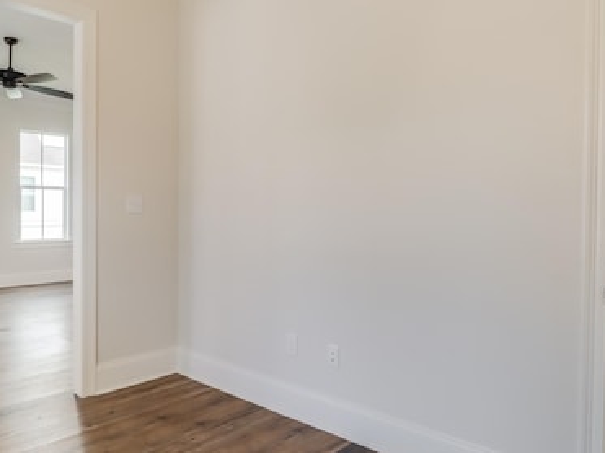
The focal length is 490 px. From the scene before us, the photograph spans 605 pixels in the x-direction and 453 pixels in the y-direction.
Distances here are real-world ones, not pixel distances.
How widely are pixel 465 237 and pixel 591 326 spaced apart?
0.56 metres

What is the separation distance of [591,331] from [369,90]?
1401 millimetres

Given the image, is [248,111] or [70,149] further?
[70,149]

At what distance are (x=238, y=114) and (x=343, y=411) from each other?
182 cm

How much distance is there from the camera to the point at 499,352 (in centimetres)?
206

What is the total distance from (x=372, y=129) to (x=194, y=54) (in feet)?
5.01

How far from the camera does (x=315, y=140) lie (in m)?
2.65

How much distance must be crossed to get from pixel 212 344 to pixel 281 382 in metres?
0.62

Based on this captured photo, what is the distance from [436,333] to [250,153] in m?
1.49

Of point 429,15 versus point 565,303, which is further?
point 429,15

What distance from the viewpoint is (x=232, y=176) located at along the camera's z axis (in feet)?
10.1

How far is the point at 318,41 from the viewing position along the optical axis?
2.63 m

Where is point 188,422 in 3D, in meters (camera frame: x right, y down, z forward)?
(-0.63, 1.08, 2.64)

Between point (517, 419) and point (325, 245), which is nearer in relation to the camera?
point (517, 419)

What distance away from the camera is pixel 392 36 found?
7.75ft

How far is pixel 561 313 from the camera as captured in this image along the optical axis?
1.92 meters

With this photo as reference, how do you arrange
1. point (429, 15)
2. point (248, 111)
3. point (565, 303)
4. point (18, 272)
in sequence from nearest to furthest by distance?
point (565, 303) < point (429, 15) < point (248, 111) < point (18, 272)

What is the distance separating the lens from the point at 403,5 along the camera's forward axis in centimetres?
233

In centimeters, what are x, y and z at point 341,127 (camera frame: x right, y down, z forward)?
(19, -50, 254)

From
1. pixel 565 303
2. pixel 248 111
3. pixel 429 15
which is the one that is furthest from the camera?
pixel 248 111

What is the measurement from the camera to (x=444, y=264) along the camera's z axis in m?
2.21

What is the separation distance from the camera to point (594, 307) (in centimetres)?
184

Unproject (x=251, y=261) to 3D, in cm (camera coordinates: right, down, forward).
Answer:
(-31, 22, 299)
